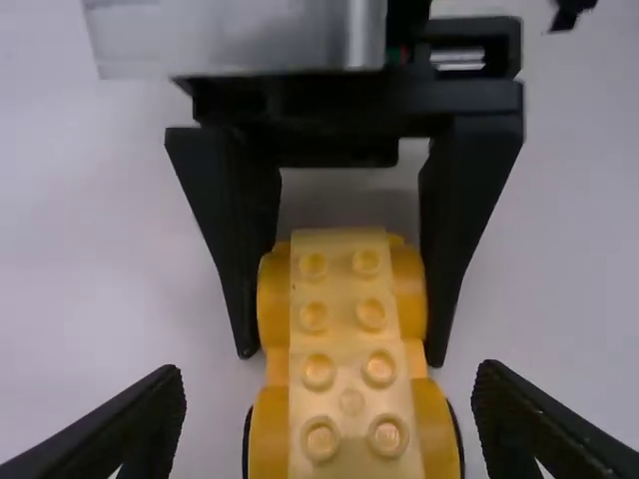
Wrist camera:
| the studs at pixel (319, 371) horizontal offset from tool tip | Left 0.003m. |
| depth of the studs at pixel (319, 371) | 0.106m. |
